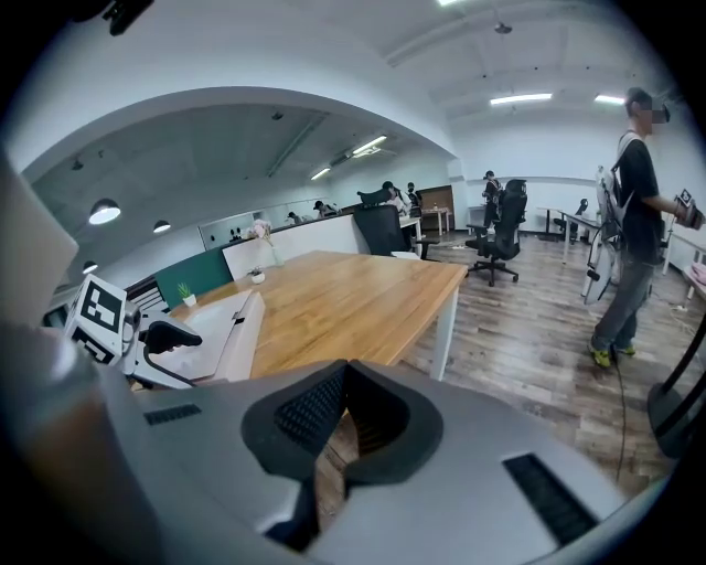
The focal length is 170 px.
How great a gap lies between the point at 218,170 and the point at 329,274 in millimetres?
5958

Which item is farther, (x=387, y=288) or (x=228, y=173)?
(x=228, y=173)

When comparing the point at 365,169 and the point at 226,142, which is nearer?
the point at 226,142

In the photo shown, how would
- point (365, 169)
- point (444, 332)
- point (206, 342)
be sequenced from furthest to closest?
point (365, 169) > point (444, 332) > point (206, 342)

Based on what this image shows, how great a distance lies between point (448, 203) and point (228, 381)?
5805 mm

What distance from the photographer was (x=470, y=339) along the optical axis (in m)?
1.052

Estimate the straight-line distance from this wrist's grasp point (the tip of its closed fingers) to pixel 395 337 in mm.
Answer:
205

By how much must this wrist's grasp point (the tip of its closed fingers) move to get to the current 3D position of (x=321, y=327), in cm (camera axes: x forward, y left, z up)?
(24.6, 5.7, -5.4)

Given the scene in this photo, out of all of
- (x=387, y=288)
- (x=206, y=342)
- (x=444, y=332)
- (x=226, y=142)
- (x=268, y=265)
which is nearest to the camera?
(x=206, y=342)

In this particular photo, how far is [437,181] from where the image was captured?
4.322 m

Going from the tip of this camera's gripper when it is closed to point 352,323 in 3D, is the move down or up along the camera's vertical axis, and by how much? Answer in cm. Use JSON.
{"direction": "down", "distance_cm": 4.4}

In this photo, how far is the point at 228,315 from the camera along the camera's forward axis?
32.1 cm

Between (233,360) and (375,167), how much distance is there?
6.527m

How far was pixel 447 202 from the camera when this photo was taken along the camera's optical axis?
14.532ft

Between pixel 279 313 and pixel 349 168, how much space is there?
6.897 metres

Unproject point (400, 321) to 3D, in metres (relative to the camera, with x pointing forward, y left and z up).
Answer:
(0.319, -0.100, -0.087)

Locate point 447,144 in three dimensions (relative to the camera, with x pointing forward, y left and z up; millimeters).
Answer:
(2938, -2250, 3136)

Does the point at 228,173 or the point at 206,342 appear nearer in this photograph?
the point at 206,342

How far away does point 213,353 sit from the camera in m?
0.204

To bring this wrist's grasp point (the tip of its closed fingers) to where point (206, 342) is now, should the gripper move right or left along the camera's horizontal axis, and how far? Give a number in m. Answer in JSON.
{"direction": "left", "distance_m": 0.252}

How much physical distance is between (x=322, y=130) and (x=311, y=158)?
5.698 ft

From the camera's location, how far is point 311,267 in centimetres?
80.6

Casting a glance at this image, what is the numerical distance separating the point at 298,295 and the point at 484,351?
125.0 cm

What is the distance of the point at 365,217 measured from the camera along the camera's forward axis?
4.768 feet

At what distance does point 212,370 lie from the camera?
0.177 m

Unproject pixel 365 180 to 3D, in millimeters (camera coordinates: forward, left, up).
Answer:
(5634, -542, 3615)

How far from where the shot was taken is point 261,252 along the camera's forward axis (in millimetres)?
974
